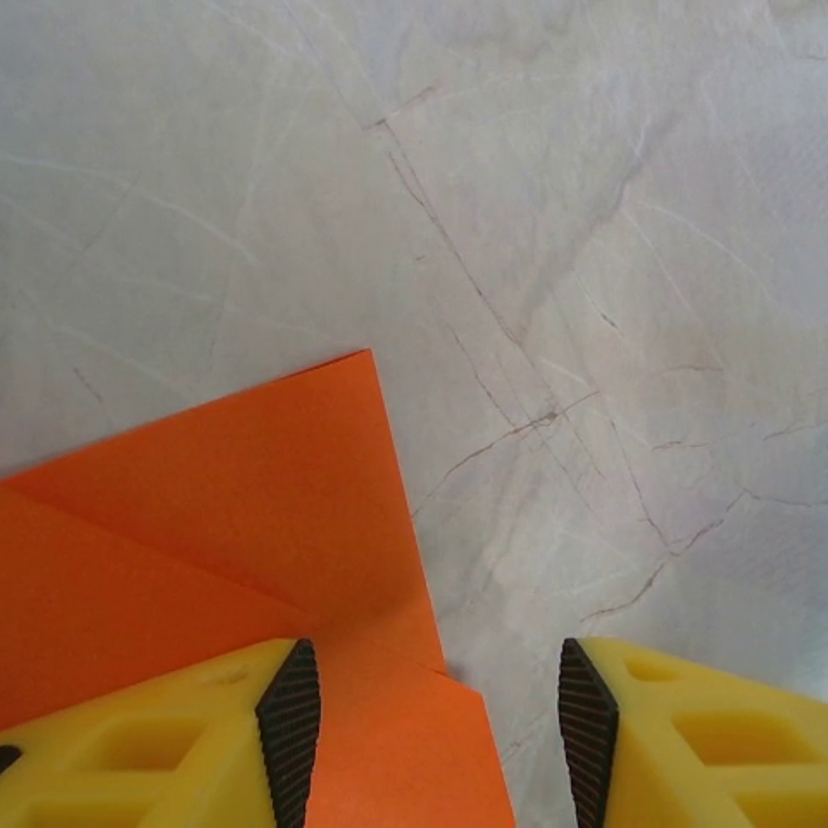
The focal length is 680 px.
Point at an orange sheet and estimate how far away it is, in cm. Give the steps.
Position in the image: (216, 483)
Edge pixels: (224, 576), (312, 370)
Size in pixels = √((312 − 224)² + (576 − 370)²) = 224 px
Real size ≈ 2.9 cm
Depth = focal length × real size ÷ size in pixels = 680 × 2.9 ÷ 224 = 8.8 cm
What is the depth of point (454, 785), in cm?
11.6
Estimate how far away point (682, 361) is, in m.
0.150
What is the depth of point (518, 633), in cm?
12.5
